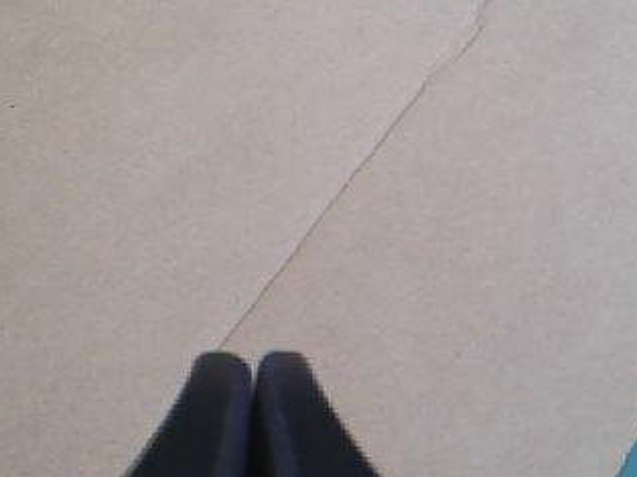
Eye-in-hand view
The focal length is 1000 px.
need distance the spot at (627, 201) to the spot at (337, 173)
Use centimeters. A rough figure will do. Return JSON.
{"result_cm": 8}
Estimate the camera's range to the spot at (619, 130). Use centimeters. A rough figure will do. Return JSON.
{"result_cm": 31}
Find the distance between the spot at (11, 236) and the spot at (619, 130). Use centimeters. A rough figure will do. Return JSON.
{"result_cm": 18}
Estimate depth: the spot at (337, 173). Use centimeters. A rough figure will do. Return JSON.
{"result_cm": 30}
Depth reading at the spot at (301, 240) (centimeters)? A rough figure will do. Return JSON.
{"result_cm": 29}
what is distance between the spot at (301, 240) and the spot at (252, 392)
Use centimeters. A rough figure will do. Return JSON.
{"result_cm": 18}
